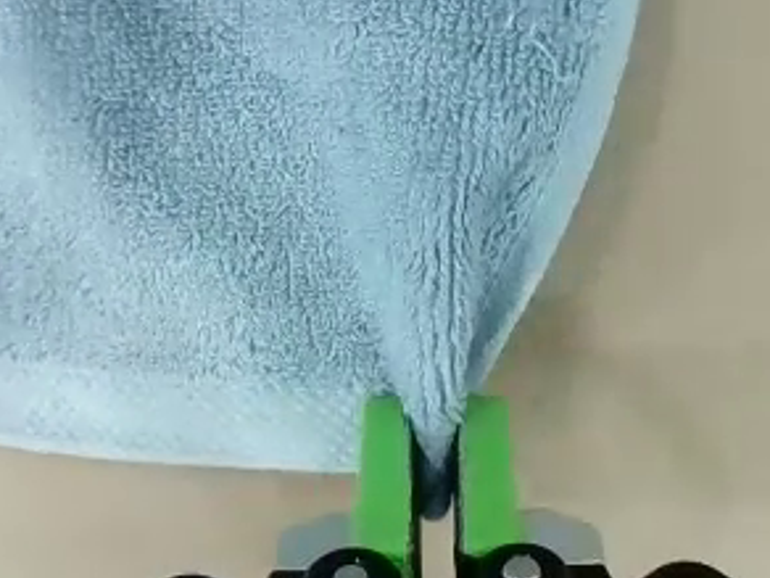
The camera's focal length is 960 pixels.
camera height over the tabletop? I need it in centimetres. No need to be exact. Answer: The camera is at 15 cm.
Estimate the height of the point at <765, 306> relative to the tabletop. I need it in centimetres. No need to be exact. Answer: It's 0 cm up.
